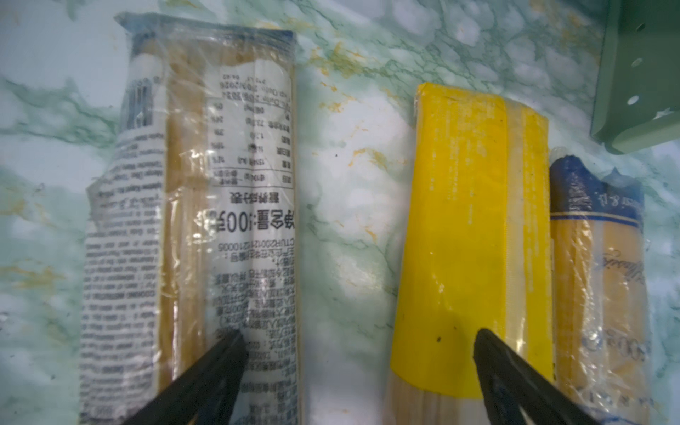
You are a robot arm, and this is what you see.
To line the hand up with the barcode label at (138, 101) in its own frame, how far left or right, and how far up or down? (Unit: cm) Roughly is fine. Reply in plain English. In the end effector's frame, pointing the fingers straight at the barcode label at (138, 101) calls for a shift of 9 cm left and 8 cm up.
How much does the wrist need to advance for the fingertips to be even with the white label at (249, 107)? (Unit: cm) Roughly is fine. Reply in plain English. Depth-wise, along the approach, the white label at (249, 107) lies in front of the fingers by 4 cm.
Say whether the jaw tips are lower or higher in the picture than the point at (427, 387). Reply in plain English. The jaw tips are higher in the picture.
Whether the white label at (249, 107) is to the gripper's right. no
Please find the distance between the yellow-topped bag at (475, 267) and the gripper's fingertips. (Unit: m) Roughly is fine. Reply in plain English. The yellow-topped bag at (475, 267) sits 0.06 m from the gripper's fingertips.
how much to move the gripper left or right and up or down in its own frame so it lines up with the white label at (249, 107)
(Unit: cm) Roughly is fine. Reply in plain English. To line the gripper up with the white label at (249, 107) in its own frame, it should move 4 cm left and 8 cm up.
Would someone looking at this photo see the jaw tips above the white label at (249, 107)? No.
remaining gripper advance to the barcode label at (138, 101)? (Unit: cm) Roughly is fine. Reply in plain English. Projected onto the approach axis, the distance from the fingertips to the barcode label at (138, 101) comes to 4 cm.
